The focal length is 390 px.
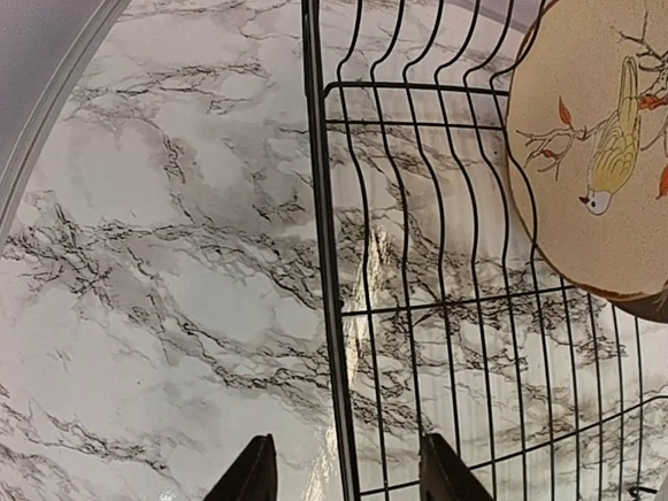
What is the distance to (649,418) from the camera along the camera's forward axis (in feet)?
0.879

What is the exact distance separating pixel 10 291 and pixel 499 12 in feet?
1.778

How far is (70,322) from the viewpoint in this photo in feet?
0.772

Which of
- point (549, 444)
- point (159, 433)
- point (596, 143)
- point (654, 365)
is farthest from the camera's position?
point (654, 365)

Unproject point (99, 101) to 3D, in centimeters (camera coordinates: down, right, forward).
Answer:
(-12.7, -20.1, 27.5)

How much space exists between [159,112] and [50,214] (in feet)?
0.395

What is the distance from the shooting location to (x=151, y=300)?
247 millimetres

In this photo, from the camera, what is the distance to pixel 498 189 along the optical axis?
0.971 ft

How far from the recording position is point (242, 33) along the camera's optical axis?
303mm

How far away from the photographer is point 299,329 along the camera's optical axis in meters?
0.254

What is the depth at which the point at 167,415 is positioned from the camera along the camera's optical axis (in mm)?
231

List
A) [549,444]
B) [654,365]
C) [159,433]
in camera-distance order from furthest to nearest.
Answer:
[654,365] > [549,444] > [159,433]

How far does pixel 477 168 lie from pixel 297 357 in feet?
0.668

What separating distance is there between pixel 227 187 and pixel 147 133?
0.275ft

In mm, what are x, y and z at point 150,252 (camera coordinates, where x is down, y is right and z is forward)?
(1, -130, 254)

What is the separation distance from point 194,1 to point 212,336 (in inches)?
12.12

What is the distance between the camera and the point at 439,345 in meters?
0.263

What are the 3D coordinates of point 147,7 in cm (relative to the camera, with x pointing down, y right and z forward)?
(-23.9, -18.5, 30.1)

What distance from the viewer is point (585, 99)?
0.207 metres

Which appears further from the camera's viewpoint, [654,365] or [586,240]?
[654,365]

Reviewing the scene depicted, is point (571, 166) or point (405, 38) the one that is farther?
point (405, 38)

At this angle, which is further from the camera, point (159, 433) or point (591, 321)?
point (591, 321)

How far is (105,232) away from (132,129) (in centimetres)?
8.6
